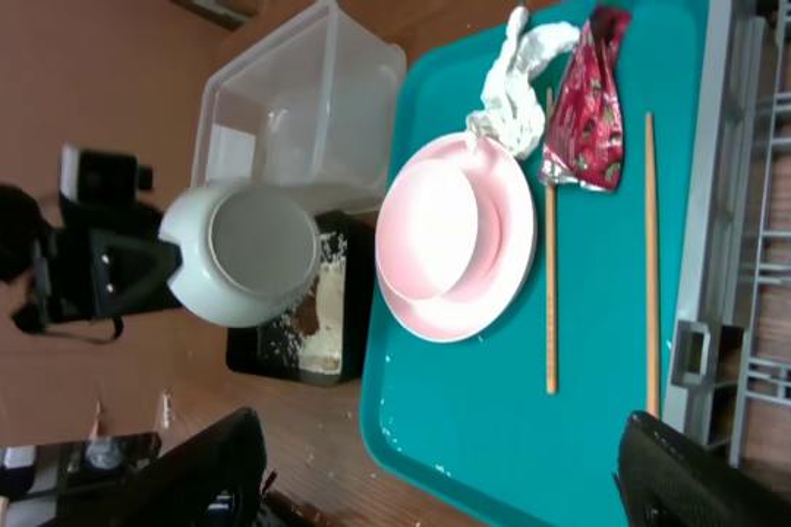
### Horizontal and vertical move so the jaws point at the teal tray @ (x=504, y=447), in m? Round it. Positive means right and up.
0.05, -0.22

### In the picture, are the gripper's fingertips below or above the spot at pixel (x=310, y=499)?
above

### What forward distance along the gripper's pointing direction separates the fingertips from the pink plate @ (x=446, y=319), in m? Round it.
0.29

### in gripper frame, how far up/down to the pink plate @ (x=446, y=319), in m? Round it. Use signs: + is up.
-0.15

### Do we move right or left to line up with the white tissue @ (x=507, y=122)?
right

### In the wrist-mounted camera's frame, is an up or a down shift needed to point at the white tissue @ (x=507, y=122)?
up

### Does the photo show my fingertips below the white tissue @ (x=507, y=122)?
yes

